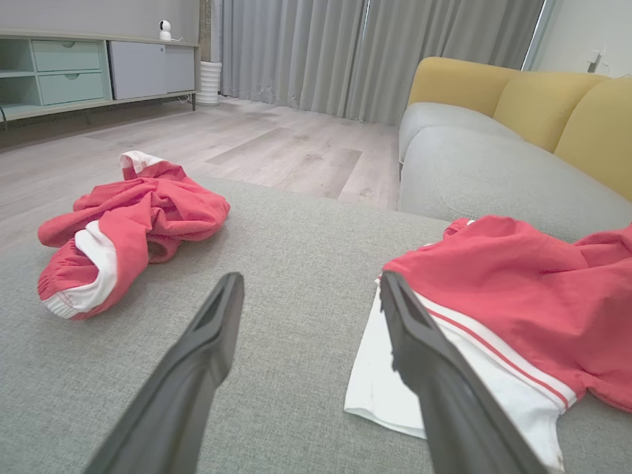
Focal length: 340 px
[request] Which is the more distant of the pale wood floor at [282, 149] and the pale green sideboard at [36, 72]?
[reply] pale wood floor
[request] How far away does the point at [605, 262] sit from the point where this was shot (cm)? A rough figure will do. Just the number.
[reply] 28
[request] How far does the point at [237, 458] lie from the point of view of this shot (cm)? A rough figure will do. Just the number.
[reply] 18
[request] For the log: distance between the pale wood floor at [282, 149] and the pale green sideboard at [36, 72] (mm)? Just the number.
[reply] 1269
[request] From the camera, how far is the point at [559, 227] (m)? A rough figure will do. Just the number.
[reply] 0.64
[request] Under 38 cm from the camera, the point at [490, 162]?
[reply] No.
